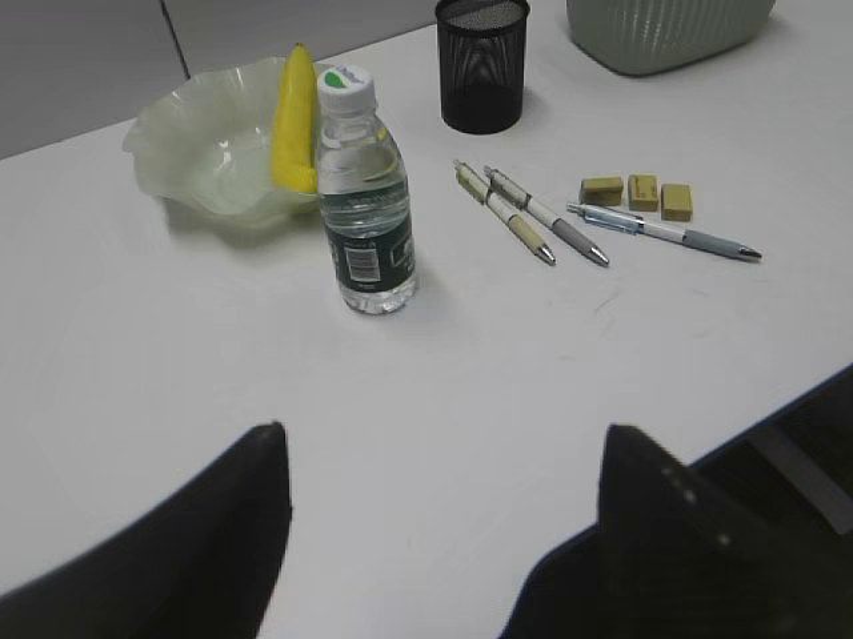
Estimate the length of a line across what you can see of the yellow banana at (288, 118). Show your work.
Real span ≈ 3.2 cm
Opposite edges: (274, 118), (311, 118)
Span in pixels = 311 − 274 = 37 px
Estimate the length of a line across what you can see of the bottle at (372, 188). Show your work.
Real span ≈ 5.4 cm
Opposite edges: (320, 193), (407, 185)
Span in pixels = √((407 − 320)² + (193 − 185)²) = 87 px
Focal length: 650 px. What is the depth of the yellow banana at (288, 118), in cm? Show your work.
Distance = focal length × real span / span in pixels = 650 × 3.2 / 37 = 56.2 cm
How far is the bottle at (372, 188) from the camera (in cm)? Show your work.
Distance = focal length × real span / span in pixels = 650 × 5.4 / 87 = 40.3 cm
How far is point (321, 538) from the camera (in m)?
0.364
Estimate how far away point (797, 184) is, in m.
0.540
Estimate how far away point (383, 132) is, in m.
0.388
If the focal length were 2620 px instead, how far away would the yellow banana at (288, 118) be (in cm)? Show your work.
Distance = focal length × real span / span in pixels = 2620 × 3.2 / 37 = 226.6 cm
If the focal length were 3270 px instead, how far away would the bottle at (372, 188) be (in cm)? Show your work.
Distance = focal length × real span / span in pixels = 3270 × 5.4 / 87 = 203.0 cm
